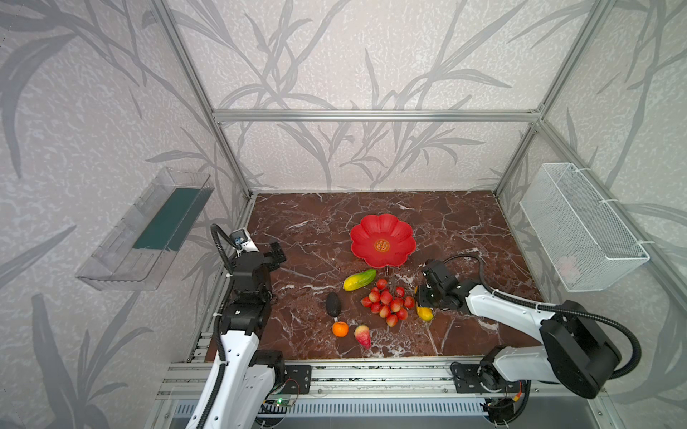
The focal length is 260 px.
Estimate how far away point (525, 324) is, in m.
0.501
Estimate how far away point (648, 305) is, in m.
0.631
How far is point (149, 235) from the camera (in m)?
0.685
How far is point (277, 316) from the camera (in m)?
0.879
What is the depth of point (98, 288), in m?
0.564
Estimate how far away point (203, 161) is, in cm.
94.8
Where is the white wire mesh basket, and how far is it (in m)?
(577, 251), 0.802 m
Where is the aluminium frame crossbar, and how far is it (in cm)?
(508, 115), 97.0 cm
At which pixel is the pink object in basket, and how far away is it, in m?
(567, 267), 0.760 m
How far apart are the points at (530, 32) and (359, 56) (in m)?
0.517
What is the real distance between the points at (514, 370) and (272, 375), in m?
0.580
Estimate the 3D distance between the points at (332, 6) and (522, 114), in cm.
73.7
